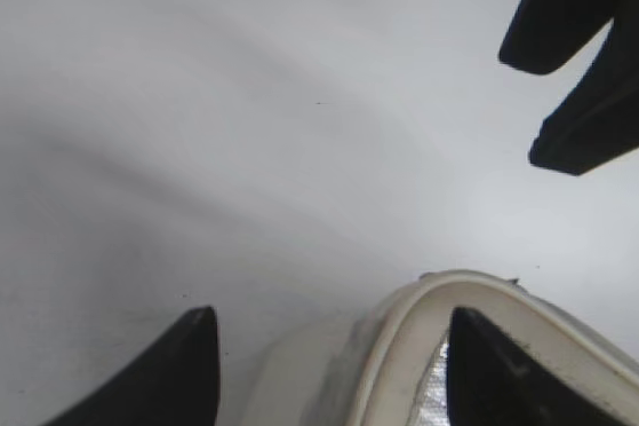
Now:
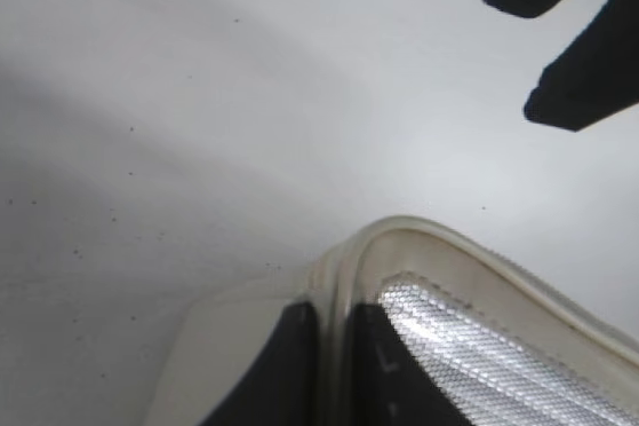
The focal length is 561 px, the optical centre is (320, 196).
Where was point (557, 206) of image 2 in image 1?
[617, 266]
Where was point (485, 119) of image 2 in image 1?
[541, 184]
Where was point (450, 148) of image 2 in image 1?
[508, 210]
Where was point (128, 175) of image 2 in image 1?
[225, 234]
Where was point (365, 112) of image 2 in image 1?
[426, 179]
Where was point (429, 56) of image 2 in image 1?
[486, 128]
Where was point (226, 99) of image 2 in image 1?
[305, 170]
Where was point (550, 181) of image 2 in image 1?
[609, 242]
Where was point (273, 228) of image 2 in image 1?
[344, 280]
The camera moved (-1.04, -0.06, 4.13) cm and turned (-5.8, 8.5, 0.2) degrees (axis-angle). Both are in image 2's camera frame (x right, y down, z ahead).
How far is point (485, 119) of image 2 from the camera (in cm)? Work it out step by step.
Same point in image 1: (541, 184)
Lens distortion: small
Corrected for the turn = (541, 184) rotated by (5.8, -8.5, -0.2) degrees = (451, 128)
Disparity in x = 451 − 485 = -34 px
Pixels from centre = 451 − 320 = 131 px
Depth = (focal length × move right − pixels from centre × move ahead) ÷ disparity = (561 × (-1.04) − 131 × 4.13) ÷ (-34) = (-583.44 − 541.03) ÷ (-34) = -1124.47 ÷ (-34) = 33.1 cm
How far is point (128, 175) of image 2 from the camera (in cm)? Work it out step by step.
Same point in image 1: (225, 234)
Lens distortion: small
Corrected for the turn = (225, 234) rotated by (5.8, -8.5, -0.2) degrees = (137, 178)
Disparity in x = 137 − 128 = 9 px, too small to triangulate
Depth ≈ 23.9 cm
